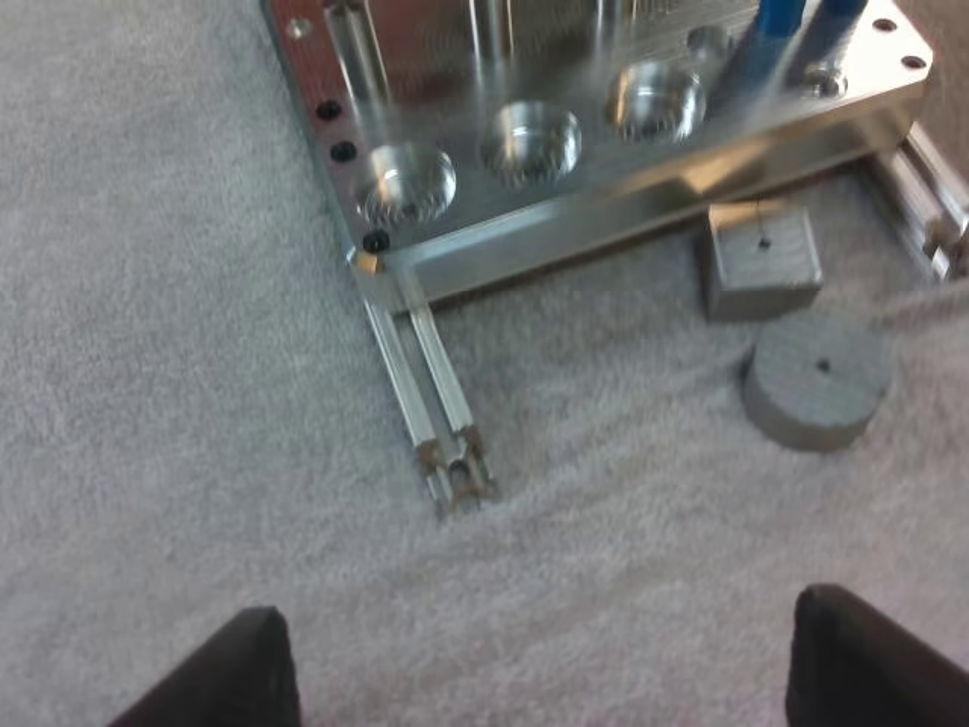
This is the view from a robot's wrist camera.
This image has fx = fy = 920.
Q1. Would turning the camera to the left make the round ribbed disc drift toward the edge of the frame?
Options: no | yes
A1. yes

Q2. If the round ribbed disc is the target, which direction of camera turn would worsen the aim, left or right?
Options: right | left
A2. left

